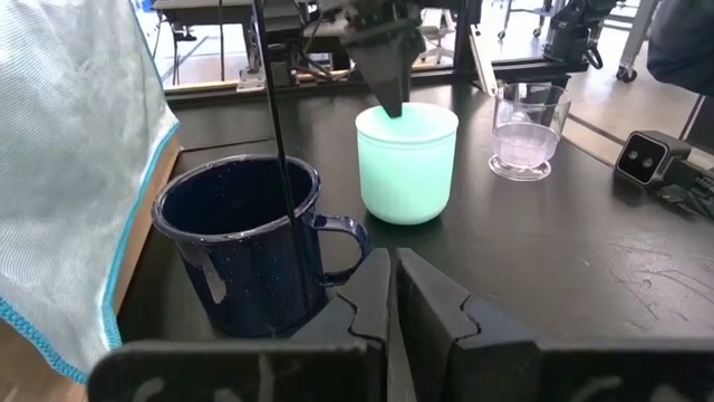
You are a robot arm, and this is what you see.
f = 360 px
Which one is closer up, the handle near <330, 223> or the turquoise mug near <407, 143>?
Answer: I'd say the handle.
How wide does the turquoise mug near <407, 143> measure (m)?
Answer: Around 0.079 metres, I'd say.
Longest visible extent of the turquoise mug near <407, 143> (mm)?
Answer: Somewhere around 113 millimetres.
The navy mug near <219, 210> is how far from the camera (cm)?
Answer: Depth: 26.8 centimetres.
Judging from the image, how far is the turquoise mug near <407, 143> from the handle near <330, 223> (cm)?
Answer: Looks like 9.4 centimetres.
